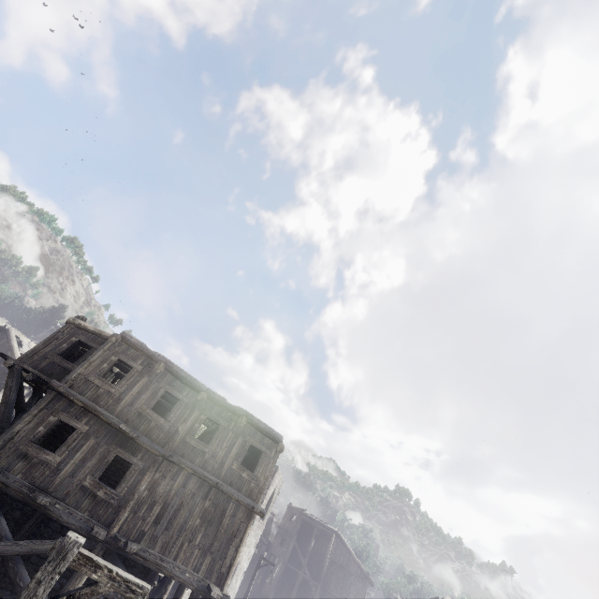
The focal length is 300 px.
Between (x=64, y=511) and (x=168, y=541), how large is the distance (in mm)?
3632

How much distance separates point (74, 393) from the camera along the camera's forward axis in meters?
11.1

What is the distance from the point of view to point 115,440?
11.3 meters

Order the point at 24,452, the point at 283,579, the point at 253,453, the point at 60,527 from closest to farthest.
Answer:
the point at 24,452, the point at 60,527, the point at 253,453, the point at 283,579

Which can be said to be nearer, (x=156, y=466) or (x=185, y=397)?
(x=156, y=466)

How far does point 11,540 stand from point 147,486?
374 cm

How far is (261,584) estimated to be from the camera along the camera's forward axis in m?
38.8

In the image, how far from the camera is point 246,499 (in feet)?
41.1

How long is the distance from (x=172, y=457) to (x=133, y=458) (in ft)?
4.52

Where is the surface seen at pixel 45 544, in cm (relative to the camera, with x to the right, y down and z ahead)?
(-790, 761, 931)

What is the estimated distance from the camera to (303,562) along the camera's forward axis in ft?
120

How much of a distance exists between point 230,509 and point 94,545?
4570 mm

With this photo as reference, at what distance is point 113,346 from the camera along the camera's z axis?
12578 millimetres

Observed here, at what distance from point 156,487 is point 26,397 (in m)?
24.3

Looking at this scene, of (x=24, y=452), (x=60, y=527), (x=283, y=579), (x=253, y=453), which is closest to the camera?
(x=24, y=452)

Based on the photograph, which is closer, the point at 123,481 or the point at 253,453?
the point at 123,481

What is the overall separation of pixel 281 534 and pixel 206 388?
1440 inches

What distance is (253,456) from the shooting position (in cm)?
1543

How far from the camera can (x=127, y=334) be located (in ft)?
42.8

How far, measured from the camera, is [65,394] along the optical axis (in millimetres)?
10984

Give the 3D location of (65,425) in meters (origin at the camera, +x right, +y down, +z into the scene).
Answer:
(-12.47, 6.72, 15.99)

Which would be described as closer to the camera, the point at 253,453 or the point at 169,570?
the point at 169,570

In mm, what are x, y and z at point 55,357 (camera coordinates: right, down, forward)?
(-10716, 2571, 13164)
